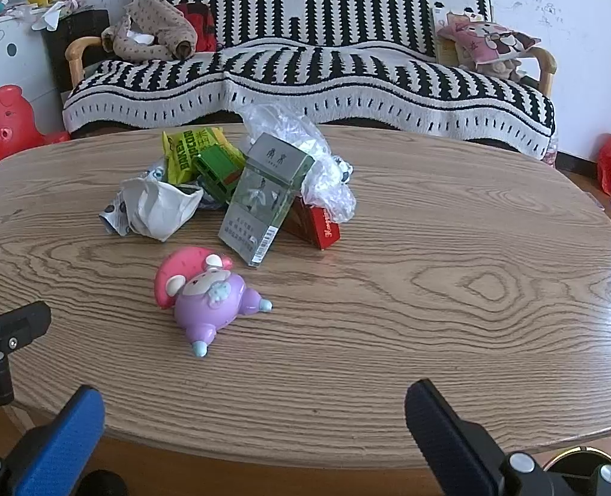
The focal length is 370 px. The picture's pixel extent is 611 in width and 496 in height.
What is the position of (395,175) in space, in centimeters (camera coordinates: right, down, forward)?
(11.9, -9.6, 47.0)

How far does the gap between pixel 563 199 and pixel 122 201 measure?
605 millimetres

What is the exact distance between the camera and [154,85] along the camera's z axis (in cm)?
101.1

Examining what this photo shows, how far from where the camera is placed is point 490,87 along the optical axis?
38.10 inches

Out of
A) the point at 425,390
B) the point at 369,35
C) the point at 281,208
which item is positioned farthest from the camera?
the point at 369,35

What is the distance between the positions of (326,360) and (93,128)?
4.026ft

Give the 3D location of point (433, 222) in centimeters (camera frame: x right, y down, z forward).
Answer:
(13.9, -3.0, 38.5)

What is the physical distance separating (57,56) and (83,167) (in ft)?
4.696

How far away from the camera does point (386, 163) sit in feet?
1.630

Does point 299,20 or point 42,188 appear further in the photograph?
point 299,20

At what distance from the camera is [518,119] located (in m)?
0.965

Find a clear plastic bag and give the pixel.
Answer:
(296, 138)

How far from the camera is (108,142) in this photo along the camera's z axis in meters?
0.589

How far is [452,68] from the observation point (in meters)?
1.048

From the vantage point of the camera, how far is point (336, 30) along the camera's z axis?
132.4cm

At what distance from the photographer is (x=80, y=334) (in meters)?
0.245

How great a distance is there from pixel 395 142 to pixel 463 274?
12.32 inches

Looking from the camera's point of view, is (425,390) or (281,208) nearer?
(425,390)
